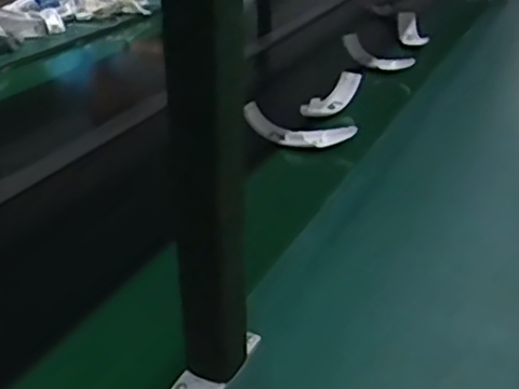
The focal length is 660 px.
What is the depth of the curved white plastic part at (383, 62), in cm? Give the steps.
Endpoints: (342, 38), (412, 66)
Physical span ≈ 16.0 cm
Span in pixels = √((412 - 342)² + (66 - 38)²) = 75 px
Depth = focal length · physical span / span in pixels = 660 · 16.0 / 75 = 140.8 cm
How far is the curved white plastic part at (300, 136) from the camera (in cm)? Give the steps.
Endpoints: (243, 109), (355, 134)
Physical span ≈ 18.4 cm
Span in pixels = √((355 - 243)² + (134 - 109)²) = 115 px
Depth = focal length · physical span / span in pixels = 660 · 18.4 / 115 = 105.6 cm
